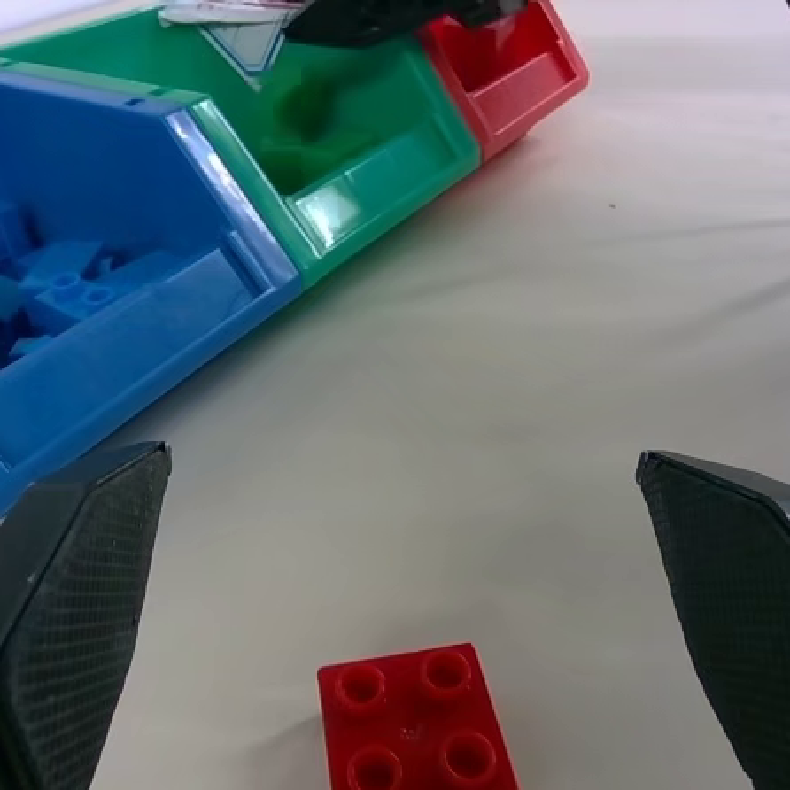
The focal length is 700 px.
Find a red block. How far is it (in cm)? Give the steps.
Location: (418, 743)
Endpoints: (328, 767), (504, 742)
Size in the image = √((504 - 328)² + (767 - 742)²) = 178 px
True size ≈ 3.0 cm
Distance from the camera = focal length × true size / size in the image = 700 × 3.0 / 178 = 11.8 cm
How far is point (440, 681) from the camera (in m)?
0.13
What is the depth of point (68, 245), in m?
0.25
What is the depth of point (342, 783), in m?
0.12
